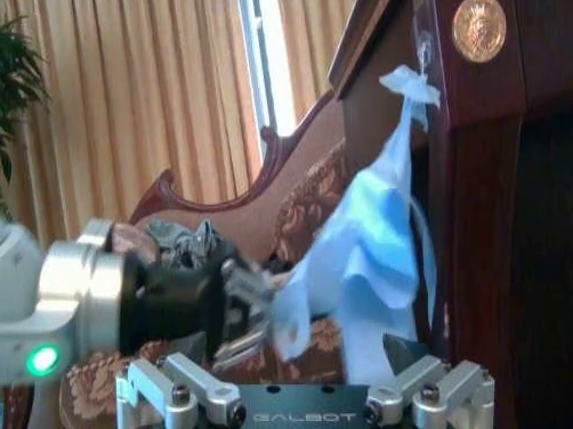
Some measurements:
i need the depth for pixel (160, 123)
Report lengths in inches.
105

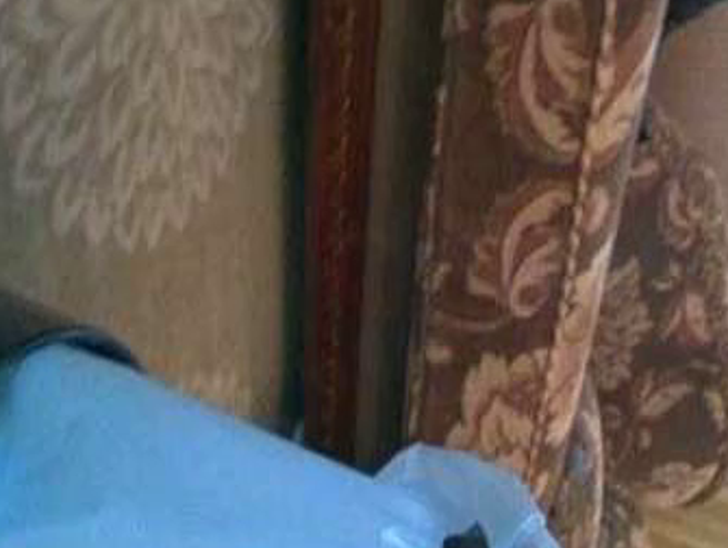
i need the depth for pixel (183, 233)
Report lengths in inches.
34

